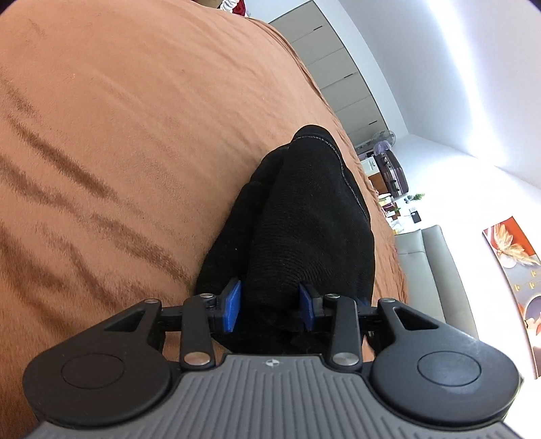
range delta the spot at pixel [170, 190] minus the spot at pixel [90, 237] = 0.06m.
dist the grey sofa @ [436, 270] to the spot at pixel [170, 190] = 2.03m.
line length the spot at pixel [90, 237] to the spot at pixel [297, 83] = 0.93m.
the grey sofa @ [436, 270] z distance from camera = 1.63m.
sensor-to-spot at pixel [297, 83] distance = 0.84m.
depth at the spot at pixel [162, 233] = 0.15m.
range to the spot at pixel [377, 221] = 1.32m.
